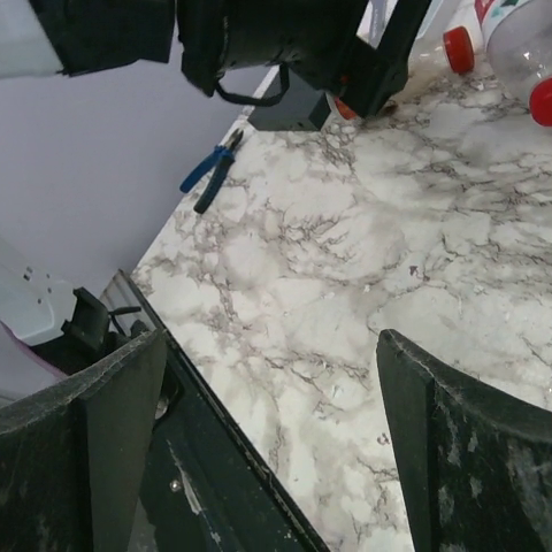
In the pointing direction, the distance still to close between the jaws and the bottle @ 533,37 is 28.2cm.
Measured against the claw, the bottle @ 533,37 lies right.
